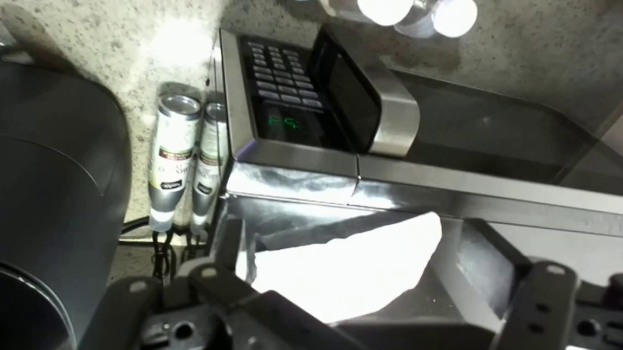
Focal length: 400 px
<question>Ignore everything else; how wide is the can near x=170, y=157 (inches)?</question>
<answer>My estimate is 2.1 in.</answer>
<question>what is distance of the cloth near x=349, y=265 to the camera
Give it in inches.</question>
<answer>Maybe 13.1 in.</answer>
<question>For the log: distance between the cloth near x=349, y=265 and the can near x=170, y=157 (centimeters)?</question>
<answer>They're about 28.8 cm apart.</answer>
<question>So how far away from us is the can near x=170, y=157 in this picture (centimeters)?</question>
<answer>The can near x=170, y=157 sits about 51.1 cm away.</answer>
